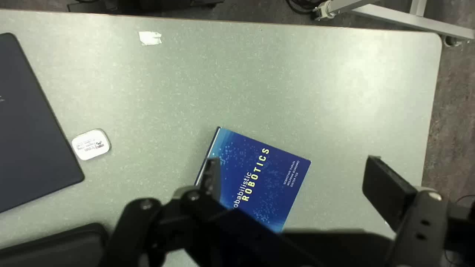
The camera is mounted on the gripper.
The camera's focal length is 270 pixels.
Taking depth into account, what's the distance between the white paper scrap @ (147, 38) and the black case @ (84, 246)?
0.419 m

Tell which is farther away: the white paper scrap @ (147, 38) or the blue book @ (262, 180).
the blue book

